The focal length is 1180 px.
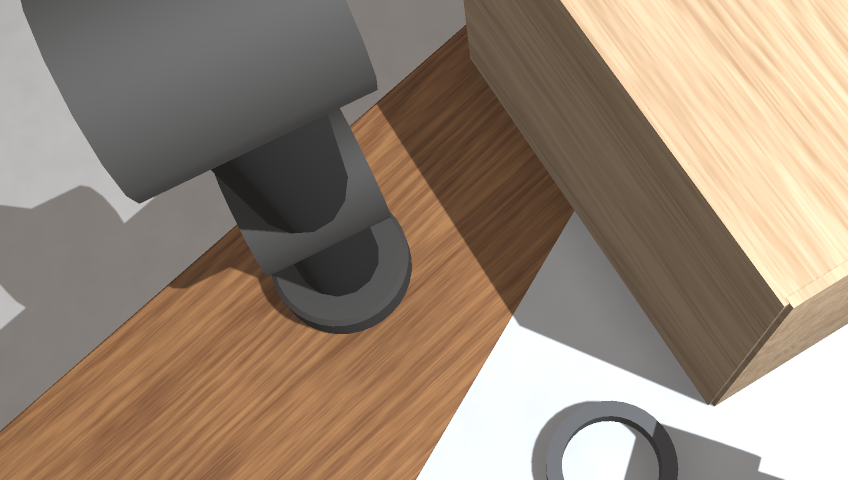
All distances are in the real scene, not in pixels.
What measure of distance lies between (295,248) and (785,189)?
31.8cm

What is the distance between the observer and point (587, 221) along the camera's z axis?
3.199 feet

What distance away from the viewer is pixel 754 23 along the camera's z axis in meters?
0.70

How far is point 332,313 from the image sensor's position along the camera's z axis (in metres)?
0.95

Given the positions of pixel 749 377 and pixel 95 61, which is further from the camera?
pixel 749 377

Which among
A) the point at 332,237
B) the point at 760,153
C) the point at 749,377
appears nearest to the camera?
the point at 760,153

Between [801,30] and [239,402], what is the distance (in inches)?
20.91

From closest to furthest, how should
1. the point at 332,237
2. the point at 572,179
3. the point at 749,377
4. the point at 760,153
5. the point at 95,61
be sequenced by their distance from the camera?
the point at 95,61 → the point at 760,153 → the point at 332,237 → the point at 749,377 → the point at 572,179

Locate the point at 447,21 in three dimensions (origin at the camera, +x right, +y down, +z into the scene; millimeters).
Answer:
(35, -324, 1755)

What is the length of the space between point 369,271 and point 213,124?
0.56m

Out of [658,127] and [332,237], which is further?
[332,237]

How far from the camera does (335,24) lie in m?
0.39

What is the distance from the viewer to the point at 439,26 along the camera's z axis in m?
1.75

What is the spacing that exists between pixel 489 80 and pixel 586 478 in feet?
1.14

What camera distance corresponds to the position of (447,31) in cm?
175.0

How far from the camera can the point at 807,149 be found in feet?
2.21

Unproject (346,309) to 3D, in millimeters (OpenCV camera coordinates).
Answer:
(-62, 56, 953)

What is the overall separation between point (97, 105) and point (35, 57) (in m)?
1.52

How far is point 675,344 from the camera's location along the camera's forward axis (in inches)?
36.48

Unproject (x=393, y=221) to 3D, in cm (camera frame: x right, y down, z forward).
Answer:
(-2.5, -1.5, 97.3)

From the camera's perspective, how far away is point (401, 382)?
96.6 centimetres

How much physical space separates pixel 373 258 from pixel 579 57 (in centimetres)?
27.2
